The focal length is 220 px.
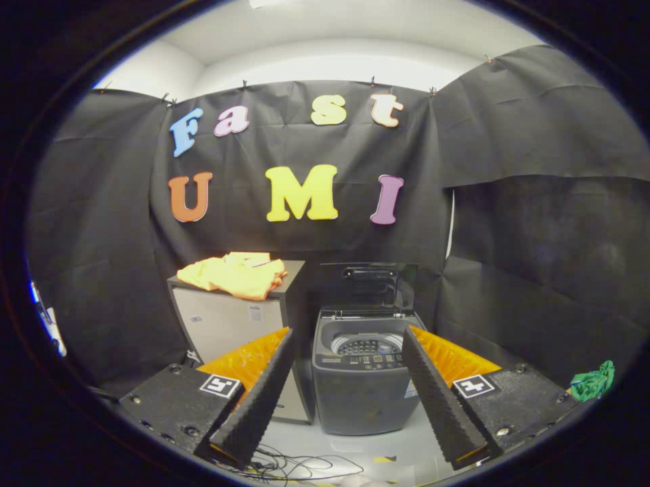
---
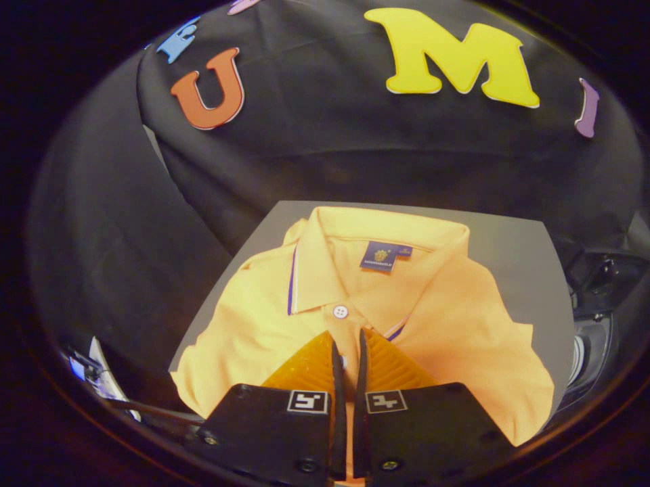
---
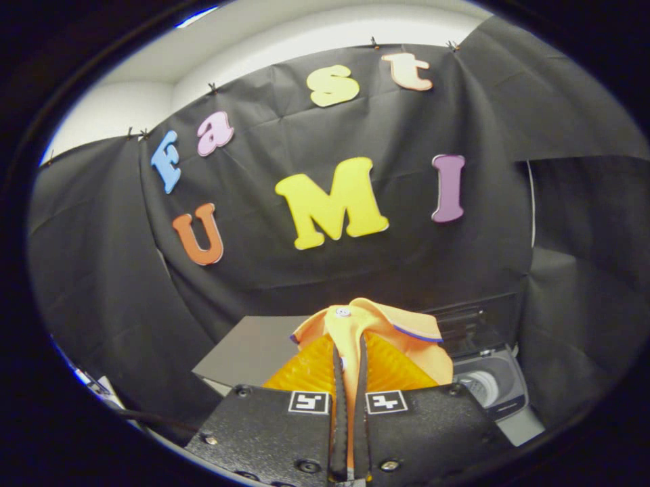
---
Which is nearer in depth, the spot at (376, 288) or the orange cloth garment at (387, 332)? orange cloth garment at (387, 332)
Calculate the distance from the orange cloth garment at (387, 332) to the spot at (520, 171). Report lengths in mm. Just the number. 909
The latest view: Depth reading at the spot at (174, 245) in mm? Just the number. 981
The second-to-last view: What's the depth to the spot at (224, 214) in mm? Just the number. 810
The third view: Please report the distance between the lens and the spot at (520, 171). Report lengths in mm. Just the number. 538
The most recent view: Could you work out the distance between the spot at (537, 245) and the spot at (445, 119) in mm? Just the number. 675
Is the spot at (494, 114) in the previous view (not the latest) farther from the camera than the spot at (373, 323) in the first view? No.
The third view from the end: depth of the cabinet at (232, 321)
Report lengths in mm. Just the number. 530
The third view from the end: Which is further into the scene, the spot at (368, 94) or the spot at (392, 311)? spot at (368, 94)
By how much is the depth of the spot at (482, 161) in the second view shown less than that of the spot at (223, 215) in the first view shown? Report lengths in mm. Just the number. 693
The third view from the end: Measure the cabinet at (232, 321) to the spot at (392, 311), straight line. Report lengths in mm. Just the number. 556
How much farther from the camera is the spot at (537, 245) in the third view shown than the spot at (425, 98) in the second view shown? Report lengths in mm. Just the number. 207
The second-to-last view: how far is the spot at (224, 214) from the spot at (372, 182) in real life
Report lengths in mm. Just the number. 592
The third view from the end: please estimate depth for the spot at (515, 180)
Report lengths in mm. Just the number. 543
